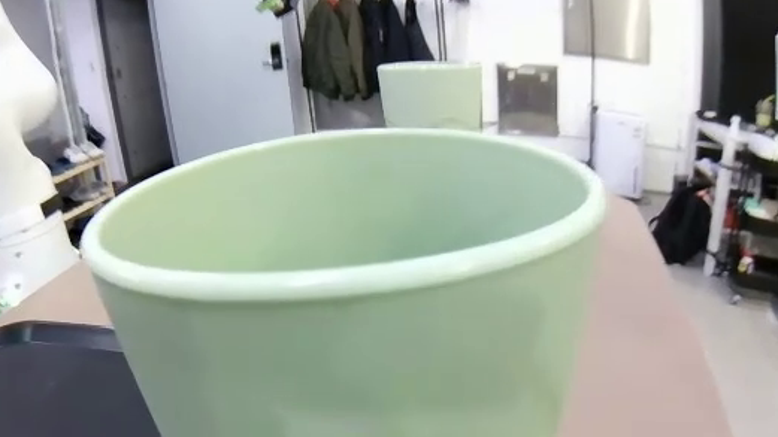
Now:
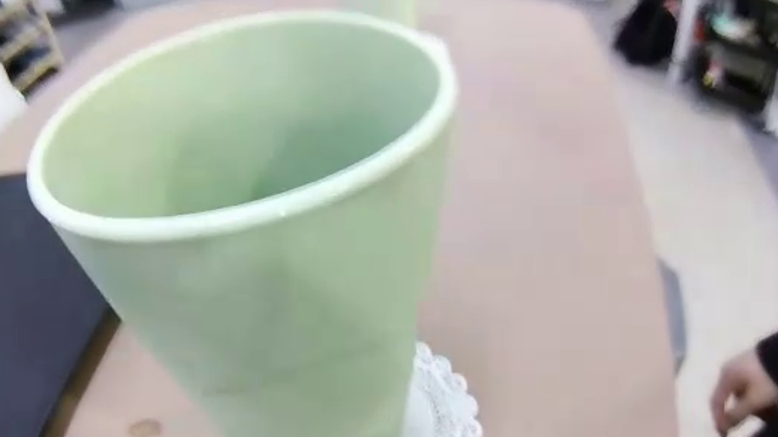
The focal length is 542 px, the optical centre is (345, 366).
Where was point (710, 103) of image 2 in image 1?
[743, 294]
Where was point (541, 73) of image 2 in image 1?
[596, 264]
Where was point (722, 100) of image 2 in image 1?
[754, 289]
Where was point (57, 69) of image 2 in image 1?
hidden
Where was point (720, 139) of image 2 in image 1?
[756, 328]
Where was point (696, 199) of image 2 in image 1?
[735, 392]
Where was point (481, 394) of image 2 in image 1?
out of view
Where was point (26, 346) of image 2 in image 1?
out of view
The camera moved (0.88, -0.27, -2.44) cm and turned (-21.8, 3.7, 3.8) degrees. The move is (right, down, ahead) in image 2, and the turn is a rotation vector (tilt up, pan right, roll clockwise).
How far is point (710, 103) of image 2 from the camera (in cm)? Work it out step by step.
Same point in image 1: (743, 294)
Lens distortion: too large to triangulate
Depth ≈ 192.1 cm
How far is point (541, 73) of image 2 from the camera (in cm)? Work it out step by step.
Same point in image 1: (596, 264)
Lens distortion: too large to triangulate
Depth ≈ 39.4 cm
